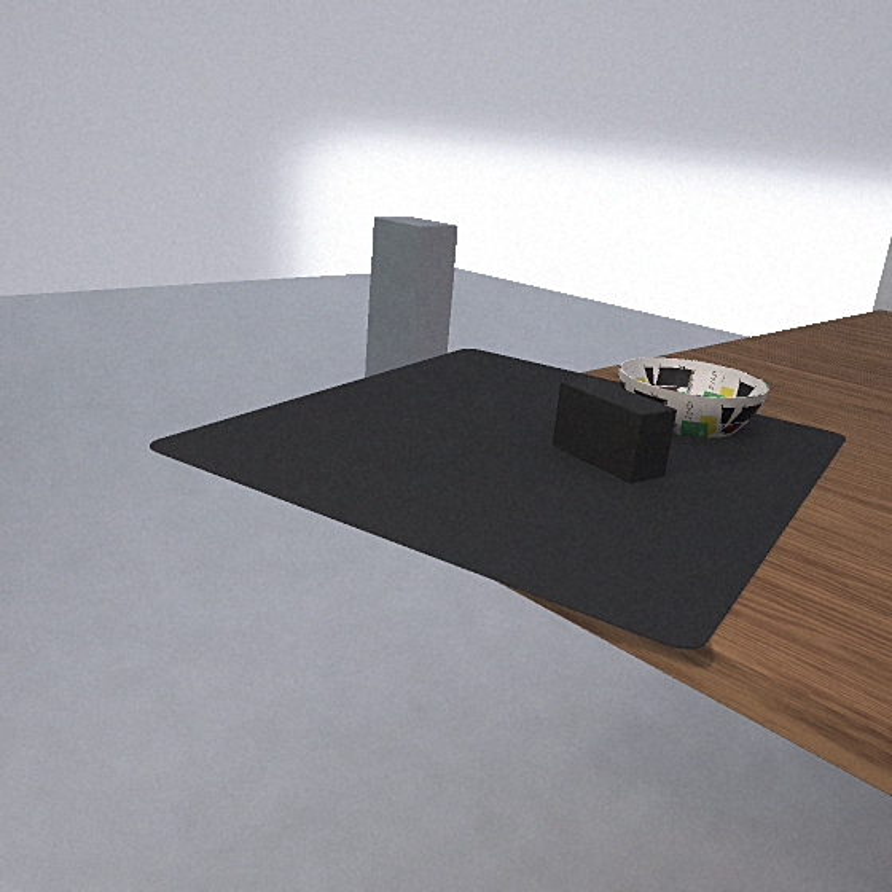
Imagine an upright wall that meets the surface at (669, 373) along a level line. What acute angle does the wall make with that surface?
20°.
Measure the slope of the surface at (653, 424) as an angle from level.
90°.
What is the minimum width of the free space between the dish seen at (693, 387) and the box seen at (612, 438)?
5.9cm.
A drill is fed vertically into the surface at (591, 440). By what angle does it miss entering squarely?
90°.
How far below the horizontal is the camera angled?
20°.
